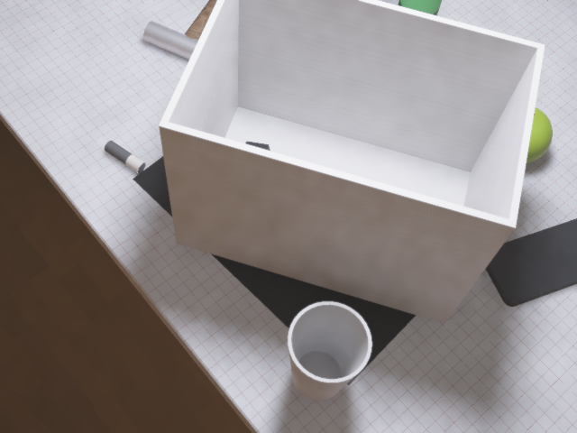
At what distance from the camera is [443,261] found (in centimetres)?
66.2

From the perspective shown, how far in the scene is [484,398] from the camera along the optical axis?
2.430 ft

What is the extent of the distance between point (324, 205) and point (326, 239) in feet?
0.202

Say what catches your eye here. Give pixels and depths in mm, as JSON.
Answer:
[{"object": "battery", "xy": [124, 156], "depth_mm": 831}, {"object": "cup", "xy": [327, 348], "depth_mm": 739}]

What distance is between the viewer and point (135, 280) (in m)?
0.777

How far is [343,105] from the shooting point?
32.59 inches

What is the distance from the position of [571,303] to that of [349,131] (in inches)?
12.31

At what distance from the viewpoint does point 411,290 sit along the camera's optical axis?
2.402 feet

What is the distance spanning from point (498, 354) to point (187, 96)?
412 mm

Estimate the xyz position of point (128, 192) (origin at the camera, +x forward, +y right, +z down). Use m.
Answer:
(0.825, -0.180, -0.027)

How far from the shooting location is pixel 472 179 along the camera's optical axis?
83.2 centimetres

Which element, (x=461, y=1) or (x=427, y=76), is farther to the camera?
(x=461, y=1)

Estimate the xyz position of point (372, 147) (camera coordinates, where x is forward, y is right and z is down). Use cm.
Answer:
(87.2, 10.0, -8.2)

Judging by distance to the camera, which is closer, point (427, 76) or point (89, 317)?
point (427, 76)

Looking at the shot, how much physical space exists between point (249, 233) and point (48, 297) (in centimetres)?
113.7

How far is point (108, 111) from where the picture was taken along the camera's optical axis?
0.875m

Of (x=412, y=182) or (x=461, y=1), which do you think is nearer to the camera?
(x=412, y=182)

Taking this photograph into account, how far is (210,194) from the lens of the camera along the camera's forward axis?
681mm
